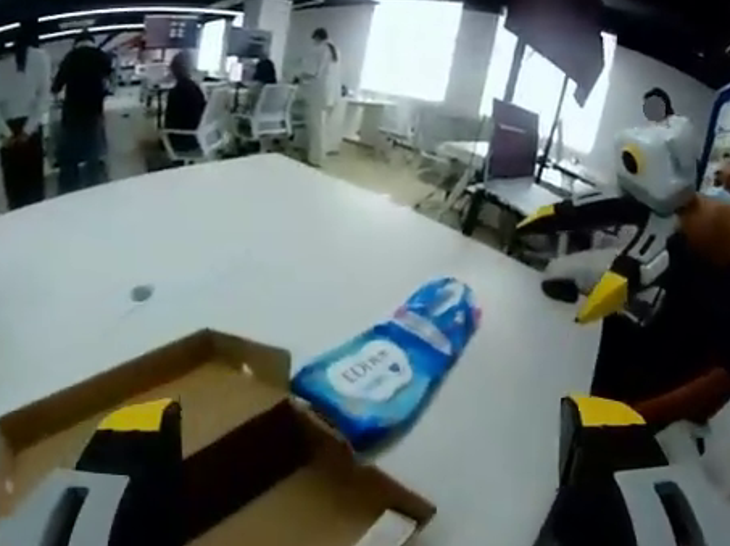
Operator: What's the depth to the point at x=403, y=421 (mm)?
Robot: Estimated at 334 mm.
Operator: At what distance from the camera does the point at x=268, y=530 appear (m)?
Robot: Estimated at 0.228 m.
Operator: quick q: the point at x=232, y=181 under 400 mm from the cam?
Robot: No
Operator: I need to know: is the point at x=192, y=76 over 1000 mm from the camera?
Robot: Yes
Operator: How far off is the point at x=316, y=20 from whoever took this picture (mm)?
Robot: 4995 mm from the camera.
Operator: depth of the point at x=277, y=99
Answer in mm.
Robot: Close to 2937 mm.
